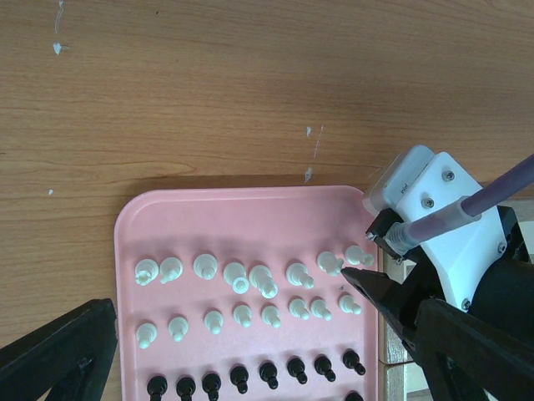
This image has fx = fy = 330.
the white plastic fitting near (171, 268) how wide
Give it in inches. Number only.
0.7
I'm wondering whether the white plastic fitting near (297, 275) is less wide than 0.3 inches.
No
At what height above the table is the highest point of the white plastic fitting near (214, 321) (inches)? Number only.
0.7
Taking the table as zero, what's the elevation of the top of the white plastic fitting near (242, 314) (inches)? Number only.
0.8
